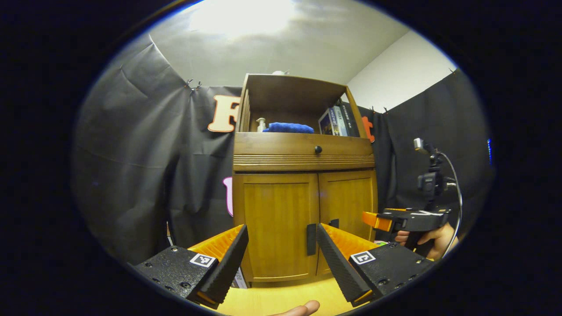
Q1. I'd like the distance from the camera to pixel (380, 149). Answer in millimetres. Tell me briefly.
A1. Roughly 1021 millimeters from the viewpoint.

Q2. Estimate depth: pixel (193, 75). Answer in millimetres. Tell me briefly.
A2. Approximately 1500 millimeters.

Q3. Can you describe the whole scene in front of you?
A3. A wooden cabinet with two closed doors, a drawer and an open shelf stands in front of black cloth hung around the room. The shelf holds a blue item and some upright books, and decorative letters hang on the cloth. My gripper's black and orange jaws are in the foreground, and a hand holds another black and orange device on the right.

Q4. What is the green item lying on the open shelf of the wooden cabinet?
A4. The item lying on the shelf is blue, not green, and it looks like a soft cloth or towel.

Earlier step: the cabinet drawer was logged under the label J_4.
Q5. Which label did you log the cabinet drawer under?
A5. I logged the cabinet drawer under the label J_4.

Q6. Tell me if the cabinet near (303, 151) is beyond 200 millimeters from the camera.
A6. Yes.

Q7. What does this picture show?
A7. It shows a wooden cabinet with an open shelf in front of black drapes, seen past a pair of black and orange gripper jaws.

